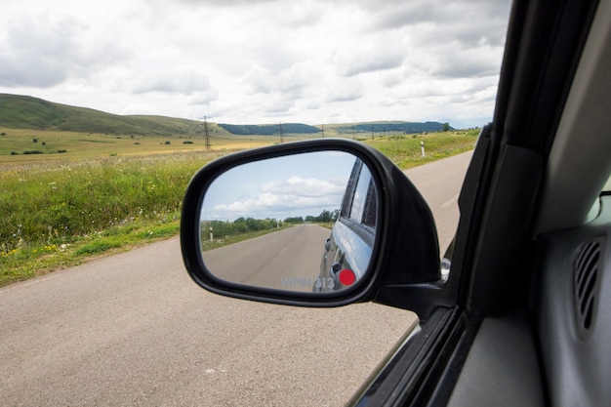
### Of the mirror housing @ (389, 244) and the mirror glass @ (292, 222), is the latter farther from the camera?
Yes

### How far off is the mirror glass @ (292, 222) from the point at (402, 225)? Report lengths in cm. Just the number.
15.7

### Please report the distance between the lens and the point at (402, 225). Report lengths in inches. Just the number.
22.1

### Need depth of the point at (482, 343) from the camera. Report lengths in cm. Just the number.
54.6

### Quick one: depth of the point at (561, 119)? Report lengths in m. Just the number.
0.509

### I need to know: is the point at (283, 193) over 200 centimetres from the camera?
No

